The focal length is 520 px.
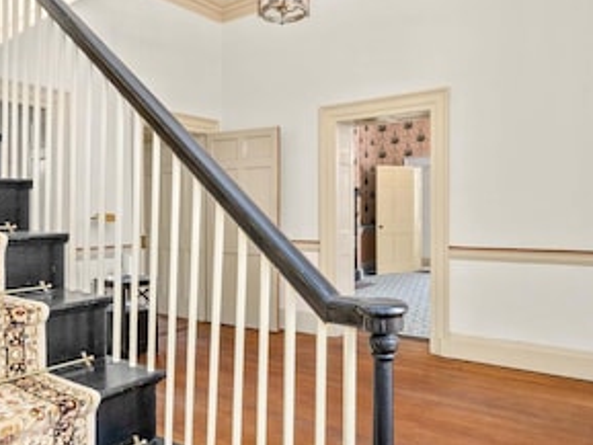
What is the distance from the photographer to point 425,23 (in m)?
4.18

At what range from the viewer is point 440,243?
4.14 m

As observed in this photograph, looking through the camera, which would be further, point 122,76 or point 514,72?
point 514,72

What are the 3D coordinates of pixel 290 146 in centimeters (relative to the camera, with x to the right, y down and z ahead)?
(-10, -74, 493)

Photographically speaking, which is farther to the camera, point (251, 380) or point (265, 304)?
point (251, 380)

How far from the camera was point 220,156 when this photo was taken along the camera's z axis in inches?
205

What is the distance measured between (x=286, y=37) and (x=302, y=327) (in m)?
2.73

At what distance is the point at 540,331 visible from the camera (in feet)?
12.4

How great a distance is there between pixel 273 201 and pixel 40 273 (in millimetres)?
3245

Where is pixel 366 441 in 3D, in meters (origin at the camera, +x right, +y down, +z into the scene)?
(0.31, 1.03, 2.56)

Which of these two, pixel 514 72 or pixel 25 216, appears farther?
pixel 514 72

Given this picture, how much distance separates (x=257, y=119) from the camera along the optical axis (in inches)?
202

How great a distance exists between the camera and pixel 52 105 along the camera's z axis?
6.14ft

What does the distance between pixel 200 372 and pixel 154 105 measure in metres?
2.57

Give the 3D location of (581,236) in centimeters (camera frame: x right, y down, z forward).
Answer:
(183, 8, 366)

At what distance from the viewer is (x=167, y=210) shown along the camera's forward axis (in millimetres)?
5456

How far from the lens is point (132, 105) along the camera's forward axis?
1.46m

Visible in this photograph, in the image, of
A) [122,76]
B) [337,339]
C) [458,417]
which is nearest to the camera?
[122,76]

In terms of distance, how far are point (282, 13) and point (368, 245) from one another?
712 cm

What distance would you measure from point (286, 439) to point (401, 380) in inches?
100

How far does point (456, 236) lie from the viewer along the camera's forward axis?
13.5 ft

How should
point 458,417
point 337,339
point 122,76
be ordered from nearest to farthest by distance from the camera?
point 122,76, point 458,417, point 337,339

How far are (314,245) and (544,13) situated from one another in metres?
2.50
